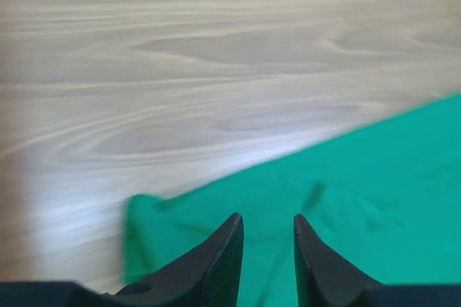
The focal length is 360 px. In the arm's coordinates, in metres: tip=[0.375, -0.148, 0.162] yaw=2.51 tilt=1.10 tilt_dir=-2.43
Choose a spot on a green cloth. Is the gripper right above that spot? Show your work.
Green cloth: at (445, 192)
Going straight down, the gripper lands at: (200, 229)
Offset right in the image ≈ 0.267 m
Offset up in the image ≈ 0.043 m
Image right, in the arm's axes = (cos(yaw), sin(yaw)) = (cos(2.51), sin(2.51)) = (-0.807, 0.590)
Image up, in the arm's axes = (-sin(yaw), cos(yaw)) = (-0.590, -0.807)
Move = offset right × image right + offset up × image up = 0.267 × (-0.807, 0.590) + 0.043 × (-0.590, -0.807) = (-0.241, 0.123) m
Goal = tip + move = (0.375, -0.148) + (-0.241, 0.123) = (0.134, -0.025) m
Length of the move = √((-0.241)² + 0.123²) = 0.271 m
Lined up (within 0.02 m)? 0.271 ≥ 0.02, so no
